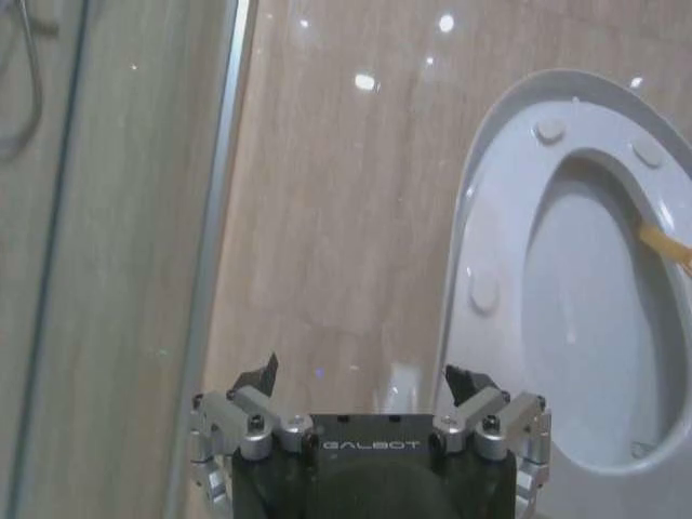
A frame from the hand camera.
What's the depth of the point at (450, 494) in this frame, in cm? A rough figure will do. about 10 centimetres
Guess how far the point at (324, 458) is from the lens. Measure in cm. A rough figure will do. about 12 centimetres
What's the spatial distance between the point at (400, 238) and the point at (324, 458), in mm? about 621 millimetres
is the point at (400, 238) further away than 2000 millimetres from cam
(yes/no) no
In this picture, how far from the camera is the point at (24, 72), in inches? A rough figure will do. about 30 inches
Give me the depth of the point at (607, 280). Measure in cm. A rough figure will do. about 47 centimetres
